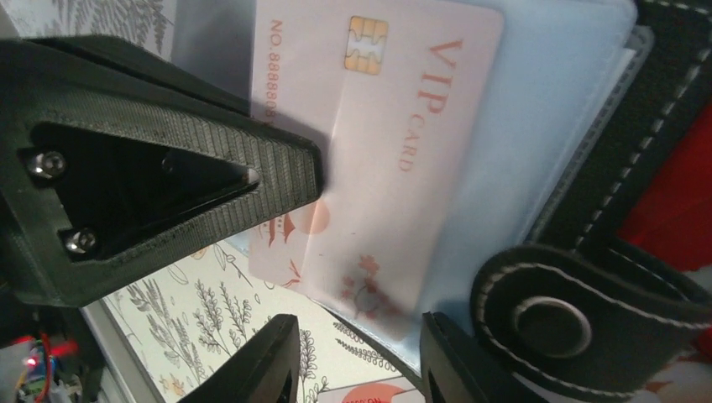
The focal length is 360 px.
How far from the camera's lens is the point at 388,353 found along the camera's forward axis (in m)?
0.110

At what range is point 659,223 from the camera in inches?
2.64

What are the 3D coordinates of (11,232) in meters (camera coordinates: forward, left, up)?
(0.085, 0.082, -0.007)

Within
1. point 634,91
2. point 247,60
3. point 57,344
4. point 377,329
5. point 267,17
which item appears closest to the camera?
point 634,91

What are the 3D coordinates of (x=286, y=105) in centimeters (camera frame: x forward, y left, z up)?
(9.0, 1.8, 2.5)

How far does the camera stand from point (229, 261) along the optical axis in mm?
154

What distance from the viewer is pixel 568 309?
68 mm

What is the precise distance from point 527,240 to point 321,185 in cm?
5.1

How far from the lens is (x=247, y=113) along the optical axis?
0.308 ft

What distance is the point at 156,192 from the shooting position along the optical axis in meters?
0.111

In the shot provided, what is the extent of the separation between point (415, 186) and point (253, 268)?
0.200 feet

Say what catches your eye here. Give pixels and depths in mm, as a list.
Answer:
- pale VIP card (394,127): 85 mm

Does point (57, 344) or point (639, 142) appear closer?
point (639, 142)

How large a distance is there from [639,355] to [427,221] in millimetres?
48

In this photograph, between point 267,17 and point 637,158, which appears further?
point 267,17

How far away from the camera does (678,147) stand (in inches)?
2.52

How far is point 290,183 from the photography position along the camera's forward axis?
0.090m
